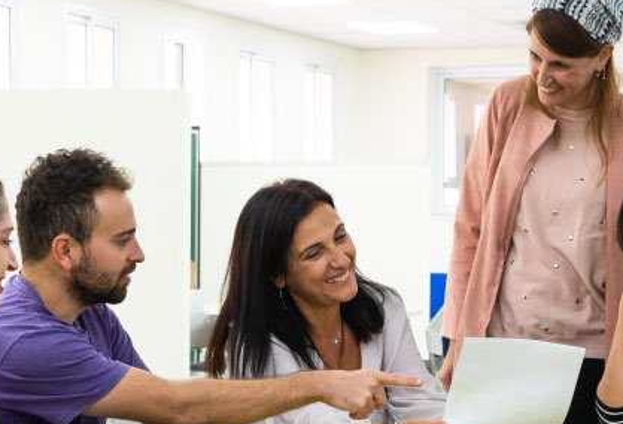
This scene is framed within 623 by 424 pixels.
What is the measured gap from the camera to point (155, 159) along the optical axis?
4.29 m

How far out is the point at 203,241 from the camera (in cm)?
705

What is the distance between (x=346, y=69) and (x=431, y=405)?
12.0 m

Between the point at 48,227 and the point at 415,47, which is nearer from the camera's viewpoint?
the point at 48,227

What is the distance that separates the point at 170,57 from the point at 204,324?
6469mm

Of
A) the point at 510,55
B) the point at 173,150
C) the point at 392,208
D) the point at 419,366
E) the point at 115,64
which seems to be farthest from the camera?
the point at 510,55

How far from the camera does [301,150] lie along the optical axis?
13.6 meters

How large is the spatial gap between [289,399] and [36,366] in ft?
1.22

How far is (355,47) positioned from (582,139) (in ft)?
39.0

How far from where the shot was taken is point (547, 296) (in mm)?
2450

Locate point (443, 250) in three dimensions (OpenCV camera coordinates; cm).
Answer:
(88, 25, 888)

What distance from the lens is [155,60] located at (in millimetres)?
11286

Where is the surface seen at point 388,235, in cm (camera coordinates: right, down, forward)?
(41, 12, 710)

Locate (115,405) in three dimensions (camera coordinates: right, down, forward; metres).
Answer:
(-0.28, 0.28, 1.94)

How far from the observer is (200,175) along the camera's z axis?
7.08 meters

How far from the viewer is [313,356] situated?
2283 mm

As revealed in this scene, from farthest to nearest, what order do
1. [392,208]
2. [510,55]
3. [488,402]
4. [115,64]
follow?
1. [510,55]
2. [115,64]
3. [392,208]
4. [488,402]

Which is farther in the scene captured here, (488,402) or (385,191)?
(385,191)

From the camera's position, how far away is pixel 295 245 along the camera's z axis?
7.43 feet

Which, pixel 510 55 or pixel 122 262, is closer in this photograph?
pixel 122 262

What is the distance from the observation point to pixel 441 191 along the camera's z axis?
1443cm

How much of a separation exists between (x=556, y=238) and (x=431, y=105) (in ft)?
39.3

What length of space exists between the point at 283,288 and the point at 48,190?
47 centimetres
